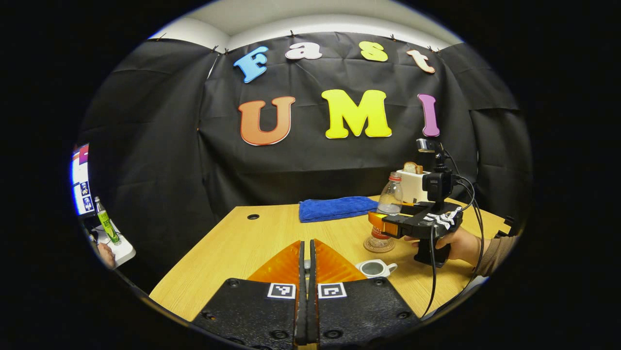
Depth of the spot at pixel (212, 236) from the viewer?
approximately 420mm

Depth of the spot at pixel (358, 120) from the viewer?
approximately 690mm

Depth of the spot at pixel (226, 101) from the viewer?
approximately 703mm

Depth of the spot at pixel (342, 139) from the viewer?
approximately 713mm

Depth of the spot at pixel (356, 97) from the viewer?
approximately 672mm

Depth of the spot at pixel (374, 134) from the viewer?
approximately 694mm

